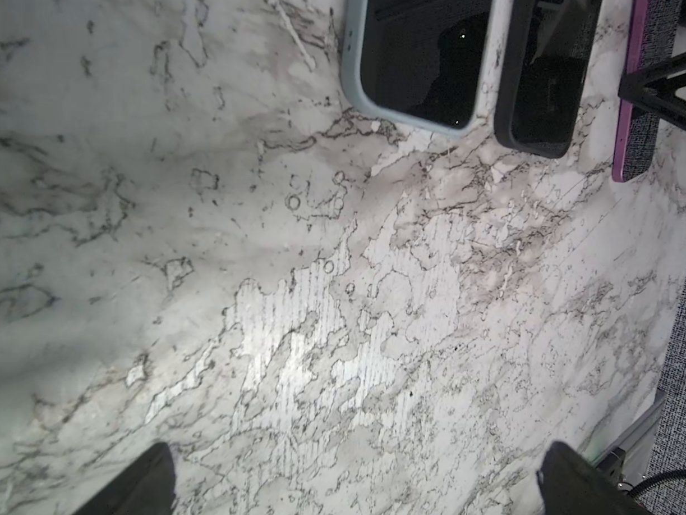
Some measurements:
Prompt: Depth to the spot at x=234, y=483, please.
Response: 155 millimeters

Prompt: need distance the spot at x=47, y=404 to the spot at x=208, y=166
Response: 80 millimeters

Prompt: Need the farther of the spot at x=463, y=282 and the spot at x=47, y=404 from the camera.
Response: The spot at x=463, y=282

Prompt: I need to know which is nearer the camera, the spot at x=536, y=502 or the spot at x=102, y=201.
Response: The spot at x=102, y=201

